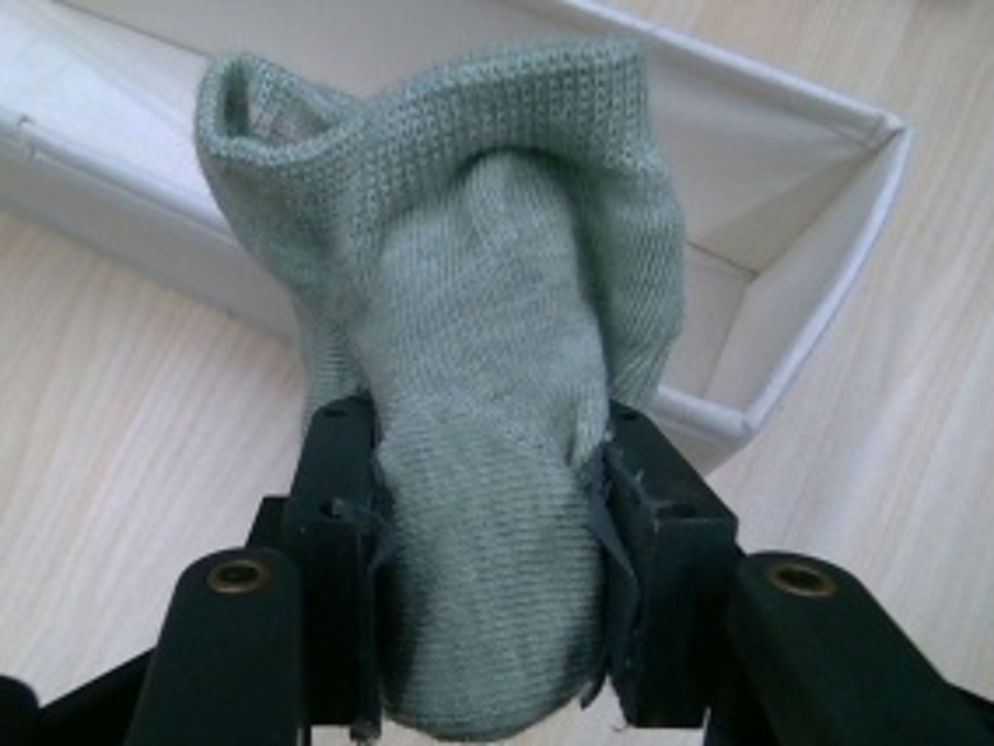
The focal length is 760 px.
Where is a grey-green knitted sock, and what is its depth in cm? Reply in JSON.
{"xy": [474, 351], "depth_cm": 9.5}
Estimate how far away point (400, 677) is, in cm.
8.8
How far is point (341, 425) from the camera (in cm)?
10.0
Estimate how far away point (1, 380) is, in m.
0.316
